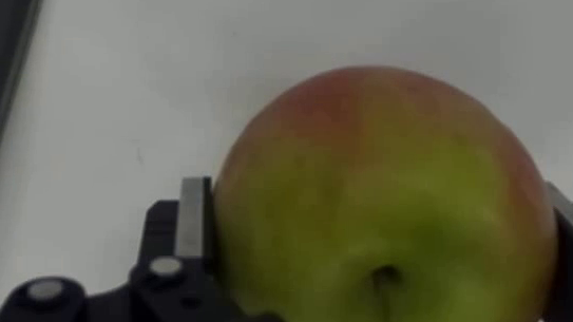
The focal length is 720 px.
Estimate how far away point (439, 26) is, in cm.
17.2
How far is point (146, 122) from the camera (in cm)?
18.3
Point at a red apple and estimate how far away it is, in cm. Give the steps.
Pixel: (385, 192)
Opposite edges: (245, 130), (537, 319)
Span in the image = sqrt((537 - 245)^2 + (319 - 130)^2) = 348 px
Real span ≈ 6.7 cm
Distance = focal length * real span / span in the image = 720 * 6.7 / 348 = 13.9 cm
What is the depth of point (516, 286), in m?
0.133
